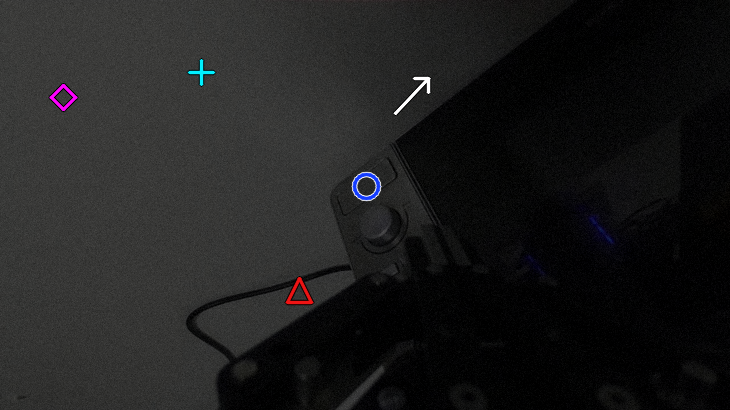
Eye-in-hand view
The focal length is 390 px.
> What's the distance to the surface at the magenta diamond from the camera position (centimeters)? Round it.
about 26 centimetres
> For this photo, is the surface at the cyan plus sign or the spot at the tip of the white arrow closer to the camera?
the surface at the cyan plus sign
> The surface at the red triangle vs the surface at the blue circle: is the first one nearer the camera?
no
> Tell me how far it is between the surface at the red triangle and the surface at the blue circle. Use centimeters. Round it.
about 23 centimetres
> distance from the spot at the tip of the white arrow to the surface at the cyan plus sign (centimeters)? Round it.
about 18 centimetres
